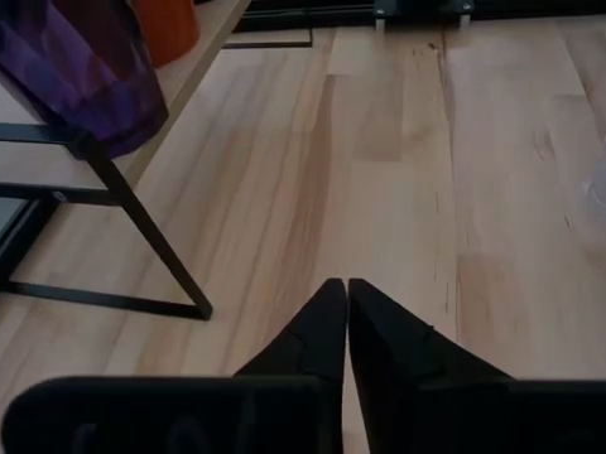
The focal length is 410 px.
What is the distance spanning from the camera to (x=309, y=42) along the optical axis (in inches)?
21.98

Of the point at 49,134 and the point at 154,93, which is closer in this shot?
the point at 49,134

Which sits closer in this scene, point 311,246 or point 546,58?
point 311,246

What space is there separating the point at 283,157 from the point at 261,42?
249 millimetres

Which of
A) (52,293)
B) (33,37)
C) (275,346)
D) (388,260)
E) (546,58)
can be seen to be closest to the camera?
(275,346)

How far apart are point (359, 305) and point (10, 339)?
1.165 feet

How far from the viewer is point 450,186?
364mm

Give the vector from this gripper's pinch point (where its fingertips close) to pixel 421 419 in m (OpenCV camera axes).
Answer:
(0.002, 0.006, -0.056)

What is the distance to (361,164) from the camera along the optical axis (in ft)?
1.306

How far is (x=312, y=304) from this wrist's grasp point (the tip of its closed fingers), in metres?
0.025

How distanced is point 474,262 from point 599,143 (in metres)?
0.188

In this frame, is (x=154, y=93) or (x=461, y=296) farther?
(x=461, y=296)

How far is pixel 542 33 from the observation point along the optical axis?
1.630 ft

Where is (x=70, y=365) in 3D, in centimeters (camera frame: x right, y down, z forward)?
(-17.5, 10.4, 30.8)

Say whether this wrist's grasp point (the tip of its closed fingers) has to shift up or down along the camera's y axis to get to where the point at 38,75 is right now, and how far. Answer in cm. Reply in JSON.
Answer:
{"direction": "up", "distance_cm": 8.7}

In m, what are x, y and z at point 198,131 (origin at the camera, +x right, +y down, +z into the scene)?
(-0.118, -0.108, 0.469)

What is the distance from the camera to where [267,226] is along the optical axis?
0.365 meters

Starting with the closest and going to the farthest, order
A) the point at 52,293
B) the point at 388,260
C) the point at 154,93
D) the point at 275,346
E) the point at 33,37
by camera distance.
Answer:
the point at 275,346 → the point at 33,37 → the point at 154,93 → the point at 388,260 → the point at 52,293

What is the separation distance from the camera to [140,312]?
12.96 inches

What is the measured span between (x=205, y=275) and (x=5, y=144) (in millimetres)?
164

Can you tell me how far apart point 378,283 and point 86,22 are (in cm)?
24.3

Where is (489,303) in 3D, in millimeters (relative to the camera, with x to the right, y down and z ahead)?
(135, 55, 291)

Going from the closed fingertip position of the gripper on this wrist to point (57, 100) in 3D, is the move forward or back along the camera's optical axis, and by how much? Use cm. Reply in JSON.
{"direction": "forward", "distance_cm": 8.3}

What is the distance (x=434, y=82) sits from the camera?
0.463 meters

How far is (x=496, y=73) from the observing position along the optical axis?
0.457 metres

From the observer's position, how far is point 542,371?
0.257m

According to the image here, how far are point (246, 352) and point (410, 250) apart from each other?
150mm
